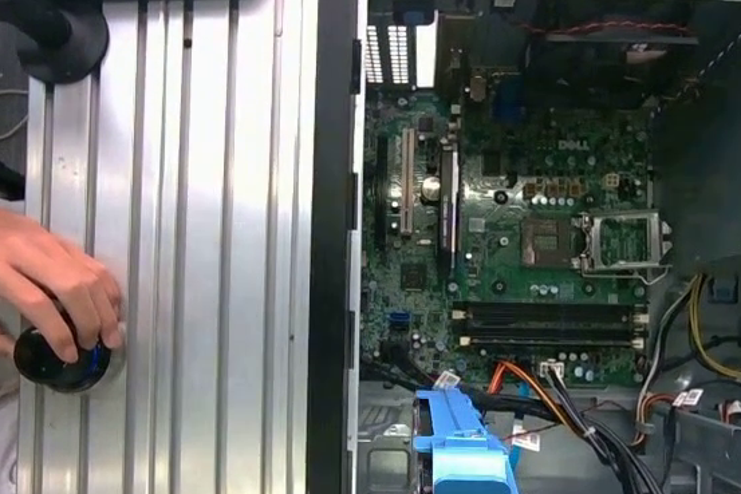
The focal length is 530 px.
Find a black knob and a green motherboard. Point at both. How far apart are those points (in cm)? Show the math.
Black knob: pixel (35, 359), depth ≈ 40.6 cm
Green motherboard: pixel (512, 292), depth ≈ 44.2 cm
Offset across the image ≈ 37.7 cm
Depth offset = 44.2 - 40.6 = 3.6 cm
Distance = √(offset across the image² + depth offset²) = √(37.7² + 3.6²) = 37.9 cm
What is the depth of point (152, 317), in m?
0.460
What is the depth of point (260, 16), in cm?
46.7
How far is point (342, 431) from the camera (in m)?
0.285
